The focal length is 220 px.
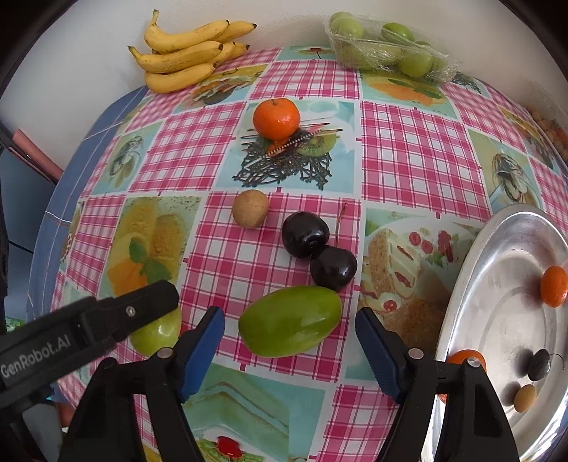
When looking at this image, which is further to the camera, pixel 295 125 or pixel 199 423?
pixel 295 125

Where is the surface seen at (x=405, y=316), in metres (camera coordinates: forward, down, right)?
(0.120, 0.042, 0.075)

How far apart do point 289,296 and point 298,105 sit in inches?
7.50

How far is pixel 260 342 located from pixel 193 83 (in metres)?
0.377

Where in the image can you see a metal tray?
[504,291]

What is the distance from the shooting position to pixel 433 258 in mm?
127

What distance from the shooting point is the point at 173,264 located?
0.160 metres

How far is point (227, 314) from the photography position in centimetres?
14.0

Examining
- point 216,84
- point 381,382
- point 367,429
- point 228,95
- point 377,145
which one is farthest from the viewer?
point 216,84

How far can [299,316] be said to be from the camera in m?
0.103

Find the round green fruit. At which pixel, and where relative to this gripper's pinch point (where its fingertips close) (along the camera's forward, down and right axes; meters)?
(156, 334), offset (-0.015, 0.017, -0.085)

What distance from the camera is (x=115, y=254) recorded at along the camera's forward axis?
0.580 ft

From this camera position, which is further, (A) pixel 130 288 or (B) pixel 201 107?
(B) pixel 201 107

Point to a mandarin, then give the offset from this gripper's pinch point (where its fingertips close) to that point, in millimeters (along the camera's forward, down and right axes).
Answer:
[277,119], offset (24, -141, -10)

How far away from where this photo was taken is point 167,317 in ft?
0.394

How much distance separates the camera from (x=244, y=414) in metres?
0.116

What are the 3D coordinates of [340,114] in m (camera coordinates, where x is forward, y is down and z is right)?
(0.178, -0.132, 0.051)

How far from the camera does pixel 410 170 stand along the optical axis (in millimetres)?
150

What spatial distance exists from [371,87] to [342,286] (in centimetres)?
22.4

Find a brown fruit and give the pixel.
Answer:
[250, 208]

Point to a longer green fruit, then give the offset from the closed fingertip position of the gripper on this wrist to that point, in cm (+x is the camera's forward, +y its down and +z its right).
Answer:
(289,322), offset (-2.6, -0.1, 0.0)

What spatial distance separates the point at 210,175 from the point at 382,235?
15.2cm
